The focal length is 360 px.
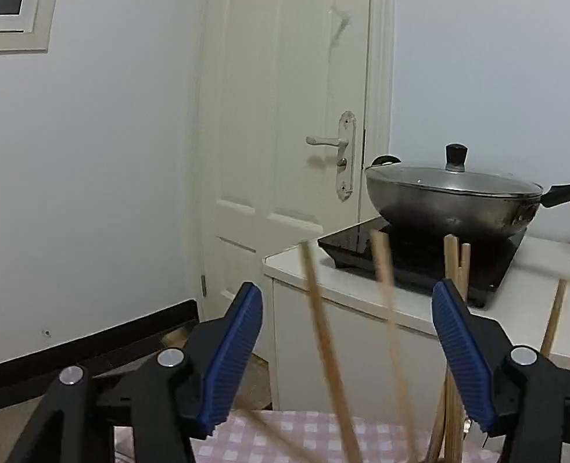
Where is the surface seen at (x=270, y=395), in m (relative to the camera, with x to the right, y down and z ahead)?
(-0.076, 0.635, 1.294)

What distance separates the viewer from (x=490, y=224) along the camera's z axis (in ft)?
1.47

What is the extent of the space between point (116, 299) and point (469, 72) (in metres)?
1.56

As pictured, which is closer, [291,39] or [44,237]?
[291,39]

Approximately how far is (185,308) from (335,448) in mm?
1544

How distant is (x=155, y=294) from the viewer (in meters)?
1.61

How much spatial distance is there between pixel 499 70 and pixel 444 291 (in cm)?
79.1

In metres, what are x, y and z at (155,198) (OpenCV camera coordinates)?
(-0.575, -0.131, 1.512)

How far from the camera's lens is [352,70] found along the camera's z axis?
915 millimetres

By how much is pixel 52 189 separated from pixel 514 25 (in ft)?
5.13

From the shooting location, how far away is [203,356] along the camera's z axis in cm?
8.3

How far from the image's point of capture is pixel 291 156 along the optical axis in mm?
1142

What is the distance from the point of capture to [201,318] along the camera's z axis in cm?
177.1

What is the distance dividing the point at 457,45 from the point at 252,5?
0.80m

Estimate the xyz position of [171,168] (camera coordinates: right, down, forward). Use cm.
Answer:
(-51.2, -26.8, 152.9)

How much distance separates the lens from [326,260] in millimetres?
582

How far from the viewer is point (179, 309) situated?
1707mm

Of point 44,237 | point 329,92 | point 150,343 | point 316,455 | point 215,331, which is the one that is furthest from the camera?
point 150,343

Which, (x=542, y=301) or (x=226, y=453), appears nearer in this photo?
(x=226, y=453)

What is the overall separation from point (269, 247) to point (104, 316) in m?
0.84

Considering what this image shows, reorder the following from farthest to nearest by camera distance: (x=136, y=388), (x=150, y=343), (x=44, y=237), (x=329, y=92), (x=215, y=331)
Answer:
(x=150, y=343), (x=44, y=237), (x=329, y=92), (x=215, y=331), (x=136, y=388)

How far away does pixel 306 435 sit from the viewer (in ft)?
1.02

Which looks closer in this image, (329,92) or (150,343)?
(329,92)
